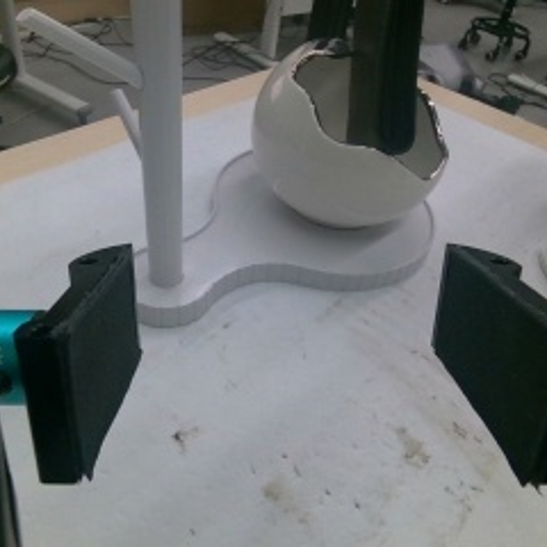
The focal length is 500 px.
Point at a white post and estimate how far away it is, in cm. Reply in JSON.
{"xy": [153, 105], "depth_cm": 21.9}
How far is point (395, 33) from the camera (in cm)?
26.0
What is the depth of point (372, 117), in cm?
28.0
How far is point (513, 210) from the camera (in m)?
0.423
